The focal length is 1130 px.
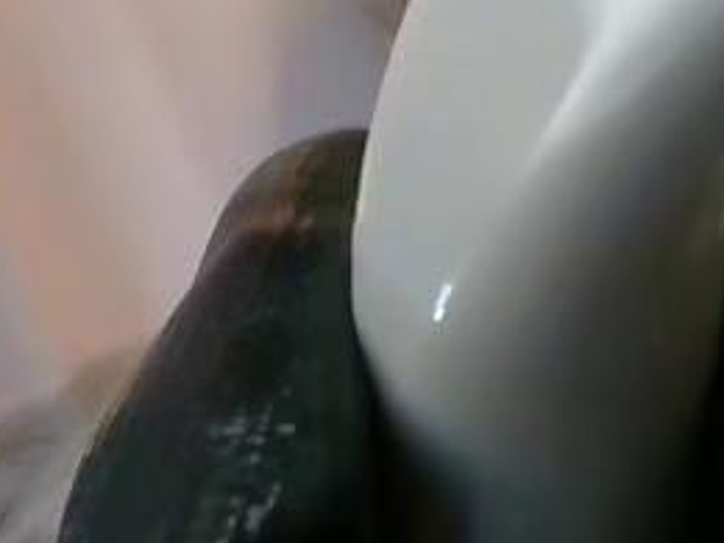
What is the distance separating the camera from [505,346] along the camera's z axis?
2.26 inches

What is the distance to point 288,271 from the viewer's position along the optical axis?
0.214 ft

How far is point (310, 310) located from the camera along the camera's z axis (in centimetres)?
6.3

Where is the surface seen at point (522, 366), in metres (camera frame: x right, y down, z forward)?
(0.008, 0.005, 0.058)

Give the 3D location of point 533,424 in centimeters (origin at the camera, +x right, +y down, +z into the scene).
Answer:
(0.9, 0.8, 5.9)

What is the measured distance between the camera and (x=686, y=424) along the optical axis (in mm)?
61

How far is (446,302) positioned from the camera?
0.06 meters

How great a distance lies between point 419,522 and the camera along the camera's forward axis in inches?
2.56

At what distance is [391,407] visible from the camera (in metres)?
0.06

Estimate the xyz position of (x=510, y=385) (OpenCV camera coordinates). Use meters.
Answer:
(0.008, 0.006, 0.058)

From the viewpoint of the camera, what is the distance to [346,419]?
59 mm

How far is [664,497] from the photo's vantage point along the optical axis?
0.209 ft
